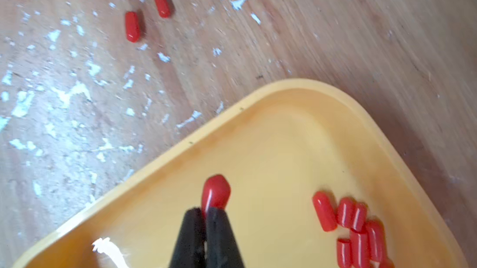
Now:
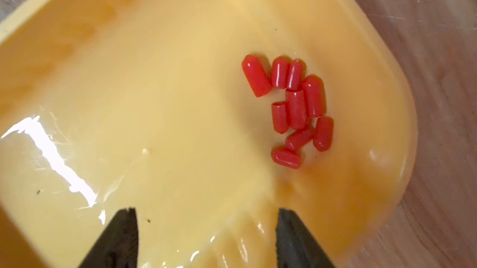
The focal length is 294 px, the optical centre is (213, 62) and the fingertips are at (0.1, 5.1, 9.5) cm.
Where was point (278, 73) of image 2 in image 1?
[344, 212]
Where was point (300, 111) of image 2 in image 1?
[363, 253]
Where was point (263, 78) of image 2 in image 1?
[331, 214]
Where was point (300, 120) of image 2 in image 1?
[363, 262]
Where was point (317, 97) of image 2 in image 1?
[378, 242]
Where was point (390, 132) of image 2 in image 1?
out of view
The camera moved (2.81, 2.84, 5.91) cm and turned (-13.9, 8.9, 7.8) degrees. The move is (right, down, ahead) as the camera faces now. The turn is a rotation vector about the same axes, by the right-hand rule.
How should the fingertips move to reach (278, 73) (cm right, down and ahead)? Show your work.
Same point in image 1: (344, 212)
Lens distortion: small, but non-square pixels can throw off triangulation
Depth by eye ≈ 18.5 cm
Right of the camera = (x − centre x) × depth ÷ focal length = (278 − 213) × 18.5 ÷ 294 = 4.1 cm
Down from the camera = (y − centre y) × depth ÷ focal length = (73 − 62) × 18.5 ÷ 294 = 0.7 cm
Offset = (right, down, depth) − fingertips = (4.1, 0.7, 18.5) − (0.1, 5.1, 9.5) = (4.0, -4.4, 9.0) cm
Would closing now pinch that exact spot? no
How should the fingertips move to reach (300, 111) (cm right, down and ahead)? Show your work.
Same point in image 1: (363, 253)
Lens distortion: small, but non-square pixels can throw off triangulation
Depth by eye ≈ 18.5 cm
Right of the camera ≈ 5.5 cm
Down from the camera ≈ 2.9 cm
Offset = (right, down, depth) − fingertips = (5.5, 2.9, 18.5) − (0.1, 5.1, 9.5) = (5.4, -2.2, 9.0) cm
Would closing now pinch that exact spot? no
